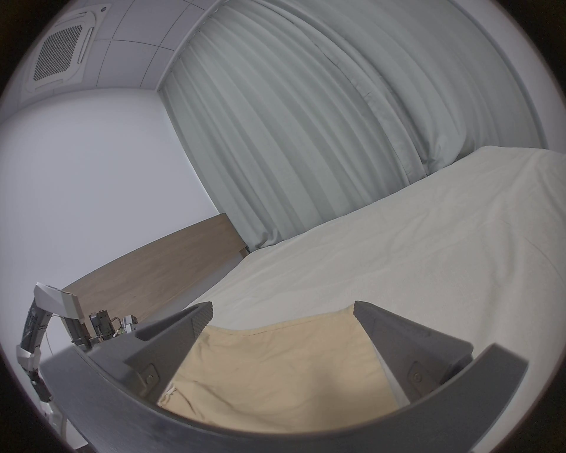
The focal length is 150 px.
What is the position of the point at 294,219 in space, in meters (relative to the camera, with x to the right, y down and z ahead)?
(0.094, -0.057, 1.175)

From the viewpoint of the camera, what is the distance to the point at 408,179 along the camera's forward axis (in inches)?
27.81

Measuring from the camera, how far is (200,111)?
1141 millimetres

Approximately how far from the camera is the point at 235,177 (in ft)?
4.065

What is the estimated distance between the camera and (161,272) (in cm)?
81.5

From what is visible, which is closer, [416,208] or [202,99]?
[416,208]

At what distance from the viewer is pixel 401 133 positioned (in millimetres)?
607

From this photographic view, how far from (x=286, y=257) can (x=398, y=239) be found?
1.730ft

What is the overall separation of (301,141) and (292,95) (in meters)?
0.322

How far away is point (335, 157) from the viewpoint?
0.857 m

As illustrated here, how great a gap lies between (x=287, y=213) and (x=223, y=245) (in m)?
0.616

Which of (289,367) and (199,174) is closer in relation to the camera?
(289,367)

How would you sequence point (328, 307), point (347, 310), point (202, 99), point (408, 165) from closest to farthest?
point (347, 310) < point (328, 307) < point (408, 165) < point (202, 99)

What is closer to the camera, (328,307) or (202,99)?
(328,307)

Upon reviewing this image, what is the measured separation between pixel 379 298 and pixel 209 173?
149.8cm

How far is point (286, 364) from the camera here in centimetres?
20.1

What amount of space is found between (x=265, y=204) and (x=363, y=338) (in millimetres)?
1113

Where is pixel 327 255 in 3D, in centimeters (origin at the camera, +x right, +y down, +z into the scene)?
(16.5, 10.4, 53.2)

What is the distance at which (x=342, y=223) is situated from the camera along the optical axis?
0.792m

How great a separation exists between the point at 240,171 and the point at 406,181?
1.191 m

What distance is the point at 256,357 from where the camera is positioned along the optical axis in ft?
0.796

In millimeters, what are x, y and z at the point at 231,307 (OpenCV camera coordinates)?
(-192, 307, 523)

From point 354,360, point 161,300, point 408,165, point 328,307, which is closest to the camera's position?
point 354,360
